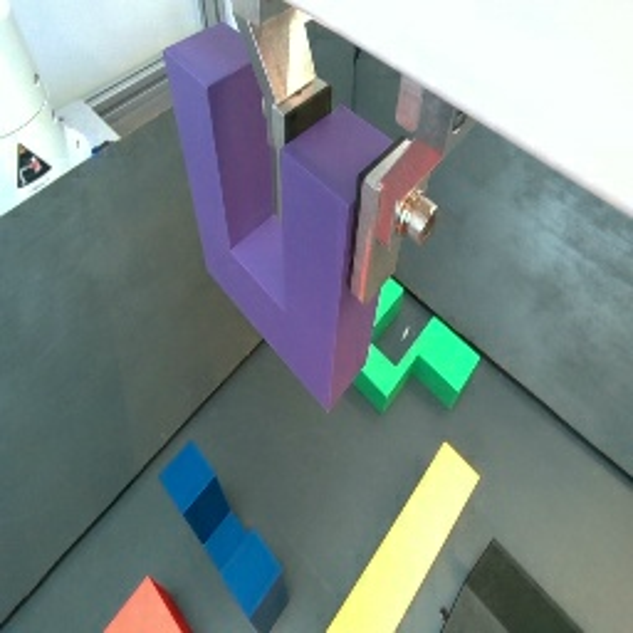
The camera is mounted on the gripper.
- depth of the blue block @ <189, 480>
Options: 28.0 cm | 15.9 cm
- 28.0 cm
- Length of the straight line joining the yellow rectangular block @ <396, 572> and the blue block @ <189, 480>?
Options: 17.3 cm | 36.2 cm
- 17.3 cm
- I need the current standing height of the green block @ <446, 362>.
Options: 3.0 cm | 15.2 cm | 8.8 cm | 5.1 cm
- 3.0 cm
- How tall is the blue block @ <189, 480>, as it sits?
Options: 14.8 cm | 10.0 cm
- 10.0 cm
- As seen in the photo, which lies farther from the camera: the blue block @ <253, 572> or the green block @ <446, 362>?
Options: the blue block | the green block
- the green block
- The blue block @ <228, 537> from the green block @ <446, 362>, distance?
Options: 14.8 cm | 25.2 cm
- 25.2 cm
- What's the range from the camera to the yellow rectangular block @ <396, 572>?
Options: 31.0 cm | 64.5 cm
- 31.0 cm
